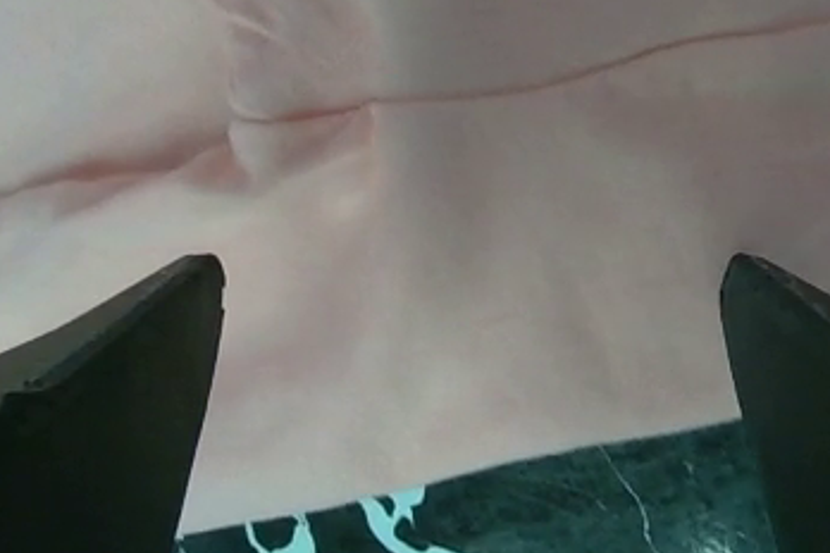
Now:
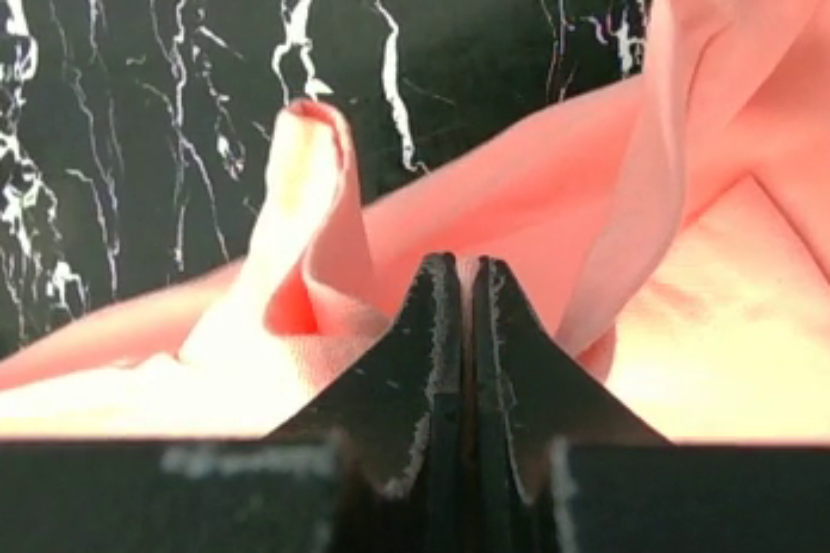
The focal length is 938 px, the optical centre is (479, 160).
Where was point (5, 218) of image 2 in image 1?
out of view
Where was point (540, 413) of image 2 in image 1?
on the gripper
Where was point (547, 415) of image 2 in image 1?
on the gripper
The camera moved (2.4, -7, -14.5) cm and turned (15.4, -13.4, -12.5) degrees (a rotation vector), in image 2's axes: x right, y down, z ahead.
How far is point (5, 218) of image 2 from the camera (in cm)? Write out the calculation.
Same point in image 1: out of view, so can't triangulate
Estimated depth ≈ 47.4 cm
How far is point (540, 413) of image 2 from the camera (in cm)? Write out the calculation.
Same point in image 1: it moves with the camera, so can't triangulate
Estimated depth ≈ 8.6 cm
